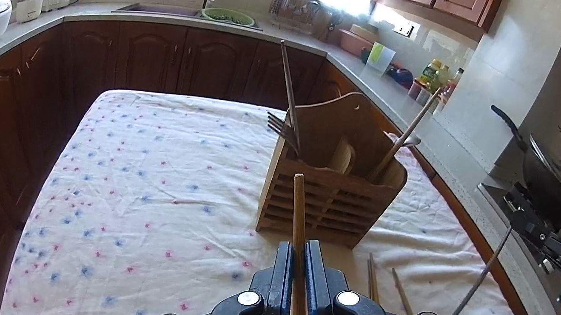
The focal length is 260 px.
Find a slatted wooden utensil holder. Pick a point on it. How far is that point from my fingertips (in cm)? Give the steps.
Where the fingertips would meet: pixel (295, 250), depth ≈ 13.1 cm
Slatted wooden utensil holder: pixel (342, 204), depth ≈ 30.1 cm
Forward = object depth - fingertip depth = 30.1 - 13.1 = 17.0 cm
Right of the fingertips ≈ 5.5 cm
Down from the fingertips ≈ -0.8 cm
Distance = √(forward² + right² + down²) = √(17.0² + 5.5² + (-0.8)²) = 17.9 cm
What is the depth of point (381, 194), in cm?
29.1
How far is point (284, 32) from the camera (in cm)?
132.3
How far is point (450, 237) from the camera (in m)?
0.46
